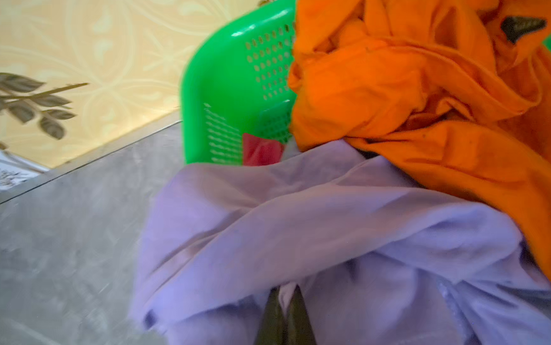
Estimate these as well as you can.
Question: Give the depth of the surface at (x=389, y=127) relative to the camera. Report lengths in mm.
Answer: It's roughly 140 mm from the lens.

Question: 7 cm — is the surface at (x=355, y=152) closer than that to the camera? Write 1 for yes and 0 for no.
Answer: 0

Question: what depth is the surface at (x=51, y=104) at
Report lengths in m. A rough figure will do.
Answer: Close to 0.30 m.

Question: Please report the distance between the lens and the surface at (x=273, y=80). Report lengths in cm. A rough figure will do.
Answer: The surface at (x=273, y=80) sits about 25 cm away.

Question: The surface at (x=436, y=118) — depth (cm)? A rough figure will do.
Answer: It's about 14 cm away.

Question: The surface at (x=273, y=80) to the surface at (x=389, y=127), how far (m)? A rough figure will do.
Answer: I get 0.15 m.

